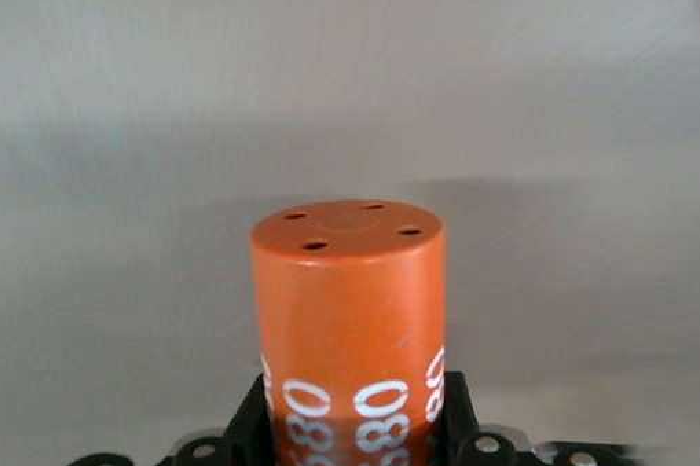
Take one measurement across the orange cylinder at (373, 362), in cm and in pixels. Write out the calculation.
Physical size: about 4.2 cm
Endpoints: (263, 362), (443, 362)
Size in the image = 443 - 263 = 180 px
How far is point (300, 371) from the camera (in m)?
0.116
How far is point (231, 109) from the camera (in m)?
0.186
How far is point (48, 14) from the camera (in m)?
0.181
